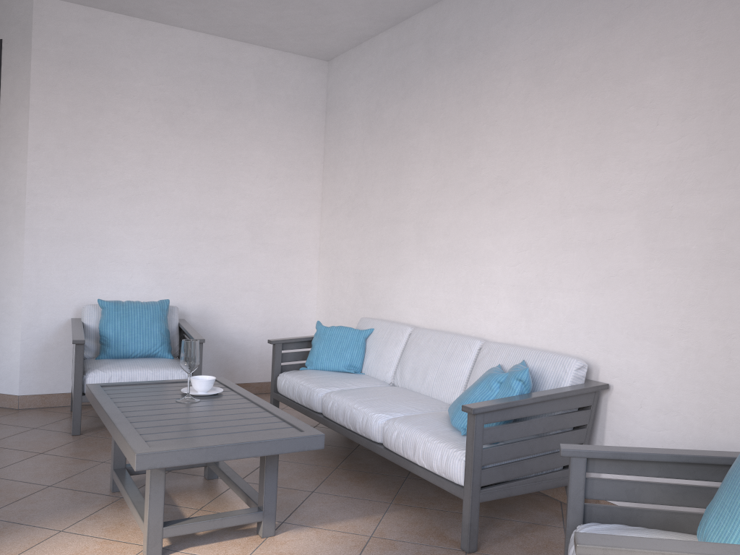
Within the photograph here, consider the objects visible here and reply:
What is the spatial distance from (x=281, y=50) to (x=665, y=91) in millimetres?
3477

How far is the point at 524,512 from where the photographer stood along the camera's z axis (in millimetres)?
3063

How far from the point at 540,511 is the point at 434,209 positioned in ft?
6.47

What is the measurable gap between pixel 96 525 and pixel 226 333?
8.68 feet

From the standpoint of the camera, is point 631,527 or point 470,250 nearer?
point 631,527

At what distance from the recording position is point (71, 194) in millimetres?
4626

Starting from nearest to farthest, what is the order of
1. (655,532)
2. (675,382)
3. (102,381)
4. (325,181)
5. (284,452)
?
(655,532) < (284,452) < (675,382) < (102,381) < (325,181)

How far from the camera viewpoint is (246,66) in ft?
17.2

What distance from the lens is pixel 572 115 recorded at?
127 inches

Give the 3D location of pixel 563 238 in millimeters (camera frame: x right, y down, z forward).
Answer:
(984, -200, 3261)

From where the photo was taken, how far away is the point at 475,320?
3.83 metres

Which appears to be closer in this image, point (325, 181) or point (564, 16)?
point (564, 16)

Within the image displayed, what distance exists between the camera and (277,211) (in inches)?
214

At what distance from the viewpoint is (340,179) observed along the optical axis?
5.35 m

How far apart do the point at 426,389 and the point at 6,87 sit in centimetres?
359

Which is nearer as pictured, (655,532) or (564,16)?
(655,532)

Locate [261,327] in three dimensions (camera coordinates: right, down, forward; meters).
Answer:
(-0.92, 0.42, 5.41)

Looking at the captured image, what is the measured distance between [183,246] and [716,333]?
12.5 ft

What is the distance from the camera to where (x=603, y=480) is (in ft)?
6.63

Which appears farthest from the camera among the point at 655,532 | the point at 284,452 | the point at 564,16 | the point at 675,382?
the point at 564,16

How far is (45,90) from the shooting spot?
451 centimetres

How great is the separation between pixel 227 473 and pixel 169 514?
326 mm

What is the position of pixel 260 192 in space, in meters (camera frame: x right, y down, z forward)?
(-0.91, -0.71, 5.35)
